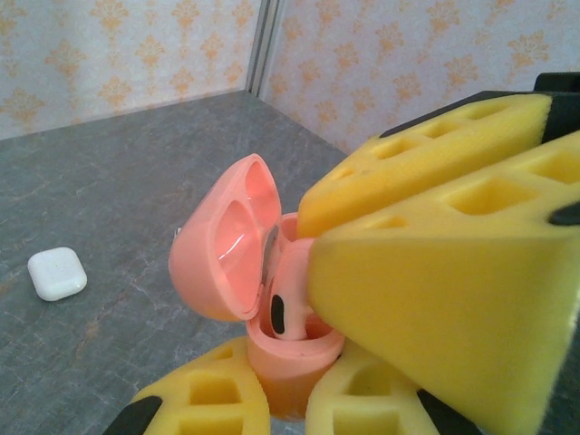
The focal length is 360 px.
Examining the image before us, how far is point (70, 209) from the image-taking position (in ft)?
1.455

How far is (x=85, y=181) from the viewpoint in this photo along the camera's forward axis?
48.5 centimetres

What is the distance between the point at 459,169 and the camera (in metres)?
0.079

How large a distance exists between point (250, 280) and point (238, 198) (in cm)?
2.0

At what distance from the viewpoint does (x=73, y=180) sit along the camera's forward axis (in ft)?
1.577

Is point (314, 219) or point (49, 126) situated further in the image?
point (49, 126)

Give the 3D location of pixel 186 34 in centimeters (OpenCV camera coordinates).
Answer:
(-18.4, -34.0, 65.5)

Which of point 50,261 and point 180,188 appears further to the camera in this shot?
point 180,188

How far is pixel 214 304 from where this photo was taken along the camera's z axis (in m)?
0.063

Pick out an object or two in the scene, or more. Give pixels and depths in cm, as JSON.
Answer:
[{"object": "pink case", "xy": [227, 245], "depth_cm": 7.9}, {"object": "white case", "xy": [57, 273], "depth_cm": 35.5}]

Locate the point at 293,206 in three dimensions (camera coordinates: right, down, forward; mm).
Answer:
(12, -19, 566)

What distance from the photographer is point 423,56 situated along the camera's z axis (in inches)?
24.58

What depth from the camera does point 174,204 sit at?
1.639ft

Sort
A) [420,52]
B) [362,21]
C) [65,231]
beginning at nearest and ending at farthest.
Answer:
[65,231] < [420,52] < [362,21]

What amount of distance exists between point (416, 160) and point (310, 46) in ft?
2.484

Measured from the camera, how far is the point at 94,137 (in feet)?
1.841

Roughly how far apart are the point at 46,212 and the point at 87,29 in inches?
11.34

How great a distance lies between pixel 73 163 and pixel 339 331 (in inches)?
21.65
